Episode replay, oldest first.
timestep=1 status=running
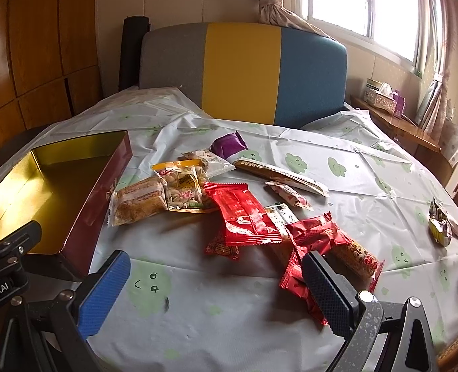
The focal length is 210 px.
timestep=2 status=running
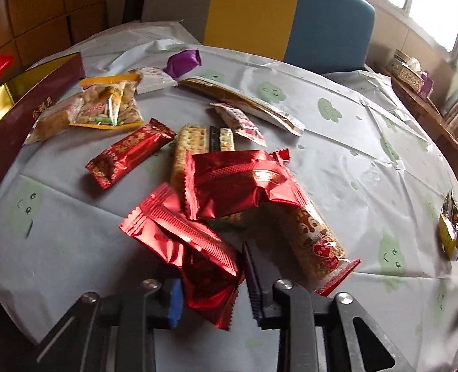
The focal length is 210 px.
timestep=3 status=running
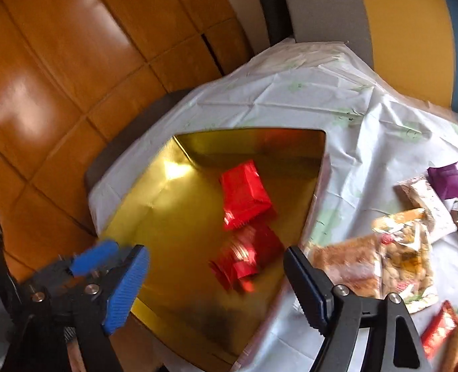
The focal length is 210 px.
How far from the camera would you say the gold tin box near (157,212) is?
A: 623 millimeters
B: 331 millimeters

B

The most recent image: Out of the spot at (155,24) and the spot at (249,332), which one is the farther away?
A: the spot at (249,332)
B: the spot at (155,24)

B

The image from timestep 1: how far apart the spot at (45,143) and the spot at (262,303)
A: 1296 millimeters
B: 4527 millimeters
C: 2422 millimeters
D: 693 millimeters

D

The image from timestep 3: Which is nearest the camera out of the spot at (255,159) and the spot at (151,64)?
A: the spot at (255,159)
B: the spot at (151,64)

A

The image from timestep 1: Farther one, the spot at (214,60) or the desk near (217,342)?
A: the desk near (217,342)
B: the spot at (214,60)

B

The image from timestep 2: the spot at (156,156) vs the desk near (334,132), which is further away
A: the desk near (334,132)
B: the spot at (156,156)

A

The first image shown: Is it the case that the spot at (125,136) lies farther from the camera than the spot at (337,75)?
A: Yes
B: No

B

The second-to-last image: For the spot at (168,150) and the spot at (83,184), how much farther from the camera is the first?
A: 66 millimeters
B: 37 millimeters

B

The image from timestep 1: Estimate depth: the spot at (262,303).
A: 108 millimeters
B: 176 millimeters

B

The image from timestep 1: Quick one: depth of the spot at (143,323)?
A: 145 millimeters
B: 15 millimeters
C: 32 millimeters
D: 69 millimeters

A

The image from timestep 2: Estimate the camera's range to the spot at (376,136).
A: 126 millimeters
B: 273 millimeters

B

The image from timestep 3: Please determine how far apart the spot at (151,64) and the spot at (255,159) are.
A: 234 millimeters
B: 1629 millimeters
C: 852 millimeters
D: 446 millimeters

C

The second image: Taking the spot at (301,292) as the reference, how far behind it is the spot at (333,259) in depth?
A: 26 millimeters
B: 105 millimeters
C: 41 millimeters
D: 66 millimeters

C

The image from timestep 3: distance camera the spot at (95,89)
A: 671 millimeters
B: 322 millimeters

A

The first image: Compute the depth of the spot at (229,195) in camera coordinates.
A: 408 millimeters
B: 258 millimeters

B

